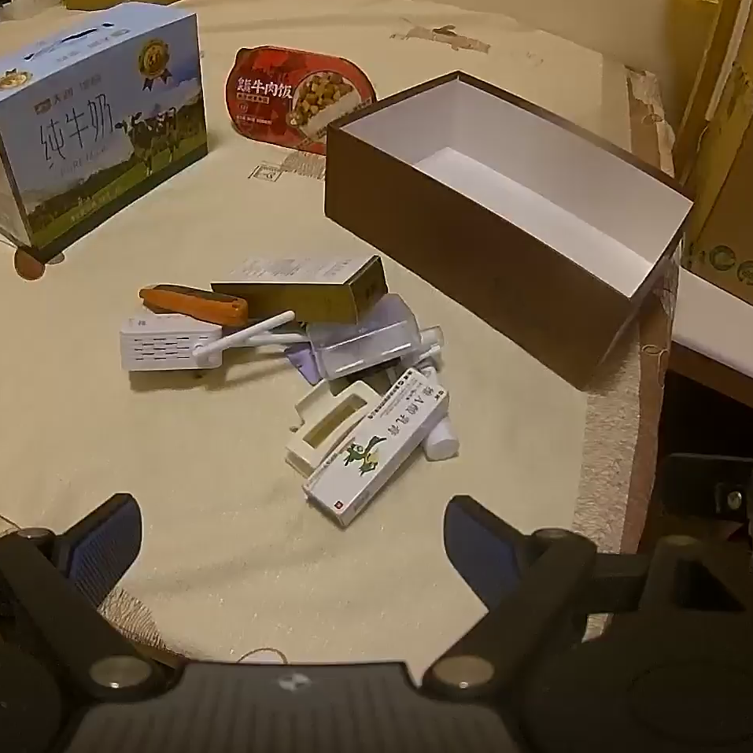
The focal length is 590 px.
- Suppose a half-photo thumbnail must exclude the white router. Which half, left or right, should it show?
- right
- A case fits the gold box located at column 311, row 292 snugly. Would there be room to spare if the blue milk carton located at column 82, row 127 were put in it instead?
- no
